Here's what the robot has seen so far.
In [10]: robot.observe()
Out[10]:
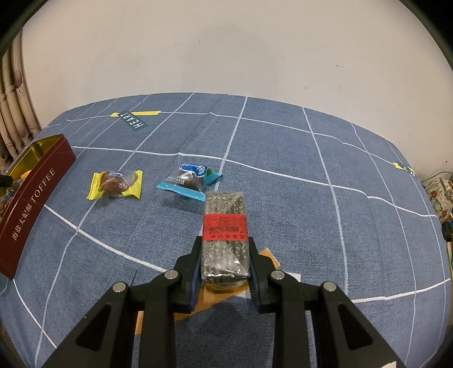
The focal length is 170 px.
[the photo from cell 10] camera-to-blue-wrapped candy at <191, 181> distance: 145 mm
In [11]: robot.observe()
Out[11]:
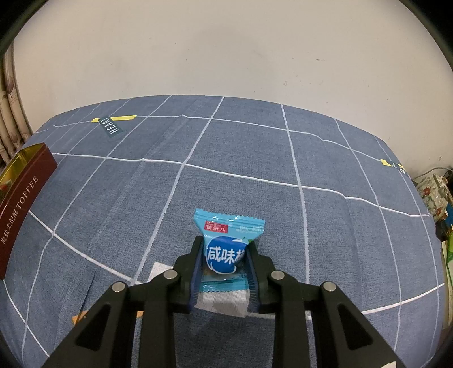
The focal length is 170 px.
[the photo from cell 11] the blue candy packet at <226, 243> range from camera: 98 mm
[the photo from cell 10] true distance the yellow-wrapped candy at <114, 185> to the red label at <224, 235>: 124 mm
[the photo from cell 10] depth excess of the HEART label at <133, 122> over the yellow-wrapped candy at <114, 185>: 127 mm
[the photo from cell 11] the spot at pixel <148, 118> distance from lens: 276 mm
